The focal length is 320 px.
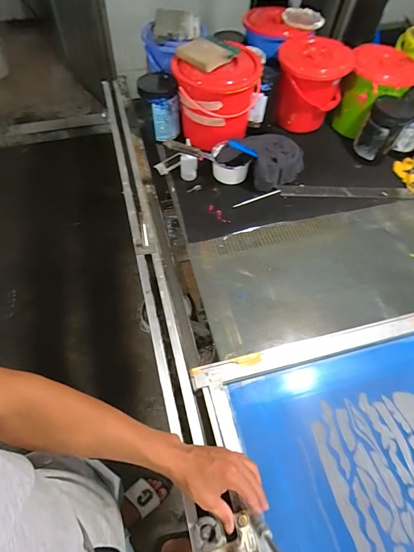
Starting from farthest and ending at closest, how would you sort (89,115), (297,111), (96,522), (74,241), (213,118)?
1. (89,115)
2. (74,241)
3. (297,111)
4. (213,118)
5. (96,522)

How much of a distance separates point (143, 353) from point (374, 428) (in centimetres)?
104.9

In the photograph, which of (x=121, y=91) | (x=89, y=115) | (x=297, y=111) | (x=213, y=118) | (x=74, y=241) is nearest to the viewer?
(x=213, y=118)

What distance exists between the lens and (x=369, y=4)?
0.96m

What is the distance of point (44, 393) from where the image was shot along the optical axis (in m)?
0.40

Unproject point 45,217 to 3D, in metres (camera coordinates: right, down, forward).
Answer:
(-0.910, -0.329, 1.796)

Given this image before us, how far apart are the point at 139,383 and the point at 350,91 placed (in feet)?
4.29

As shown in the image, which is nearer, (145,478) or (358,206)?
(358,206)

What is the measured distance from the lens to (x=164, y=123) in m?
0.91

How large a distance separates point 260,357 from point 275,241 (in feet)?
1.01

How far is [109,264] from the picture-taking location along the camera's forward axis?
5.869ft

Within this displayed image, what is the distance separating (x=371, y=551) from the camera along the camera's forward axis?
486mm

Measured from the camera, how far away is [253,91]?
860 millimetres

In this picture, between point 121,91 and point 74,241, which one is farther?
point 74,241

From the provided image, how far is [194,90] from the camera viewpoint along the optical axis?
79.2 cm

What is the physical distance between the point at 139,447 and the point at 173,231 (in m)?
1.16

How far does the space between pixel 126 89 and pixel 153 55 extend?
23.3cm

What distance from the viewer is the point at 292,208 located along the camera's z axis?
0.86 metres

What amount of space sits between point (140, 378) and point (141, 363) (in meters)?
0.06

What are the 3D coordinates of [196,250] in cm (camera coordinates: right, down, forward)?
(-2.6, -6.3, 77.6)

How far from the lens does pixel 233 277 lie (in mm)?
743

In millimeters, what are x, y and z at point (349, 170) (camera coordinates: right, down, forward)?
(426, -316, 953)

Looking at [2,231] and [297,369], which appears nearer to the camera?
[297,369]
